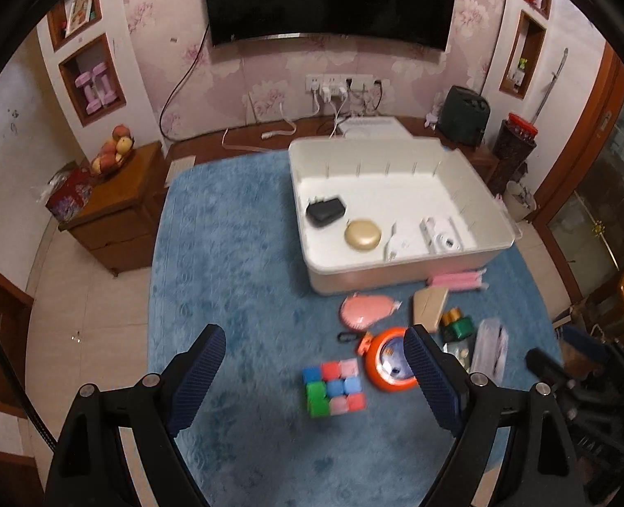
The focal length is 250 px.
depth at the tan box at (430, 307) (inches): 11.5
camera-nearest of the point at (270, 123) and the black charger at (325, 210): black charger at (325, 210)
direct distance the gold round case at (362, 233)–the pink brush at (366, 308) (inches): 4.6
more distant: the orange round toy at (387, 360) or the point at (180, 284): point at (180, 284)
distance between the orange round toy at (387, 360) and the wooden cabinet at (113, 215) (inches): 40.4
measured distance the tan box at (430, 307) to the colour cube at (333, 385) (inches): 6.2
the white bin at (409, 268) depth (from camera) (inches): 11.3
